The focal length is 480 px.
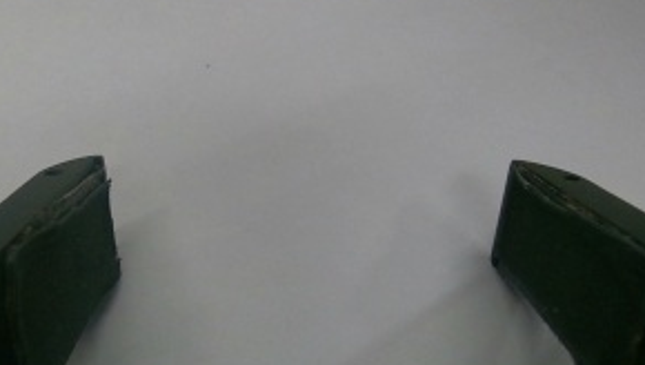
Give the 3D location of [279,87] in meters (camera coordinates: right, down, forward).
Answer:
(-0.012, -0.026, 0.131)

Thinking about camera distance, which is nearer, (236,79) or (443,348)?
(443,348)

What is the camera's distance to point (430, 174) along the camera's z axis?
0.12m

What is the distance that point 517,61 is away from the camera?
0.15 metres

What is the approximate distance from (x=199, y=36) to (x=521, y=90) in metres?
0.09

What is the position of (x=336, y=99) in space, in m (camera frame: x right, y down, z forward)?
(0.003, -0.022, 0.131)

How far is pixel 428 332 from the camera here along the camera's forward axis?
0.10 meters

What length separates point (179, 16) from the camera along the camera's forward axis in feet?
0.48

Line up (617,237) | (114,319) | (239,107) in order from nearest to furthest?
1. (617,237)
2. (114,319)
3. (239,107)

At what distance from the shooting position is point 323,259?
0.10m

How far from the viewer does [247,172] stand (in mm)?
113

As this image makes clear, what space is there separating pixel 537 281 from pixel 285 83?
80 mm

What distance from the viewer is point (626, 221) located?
0.07m

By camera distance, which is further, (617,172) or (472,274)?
(617,172)

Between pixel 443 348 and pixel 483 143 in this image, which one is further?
pixel 483 143

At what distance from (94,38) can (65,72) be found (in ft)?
0.05

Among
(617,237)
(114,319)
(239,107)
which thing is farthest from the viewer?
(239,107)

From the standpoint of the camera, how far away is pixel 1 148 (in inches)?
4.31

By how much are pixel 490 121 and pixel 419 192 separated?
32 millimetres

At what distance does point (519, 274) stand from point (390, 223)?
0.093 ft

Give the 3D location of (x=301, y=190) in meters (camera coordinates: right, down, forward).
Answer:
(-0.005, 0.002, 0.112)

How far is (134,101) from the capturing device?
123 millimetres

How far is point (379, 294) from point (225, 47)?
0.08 metres
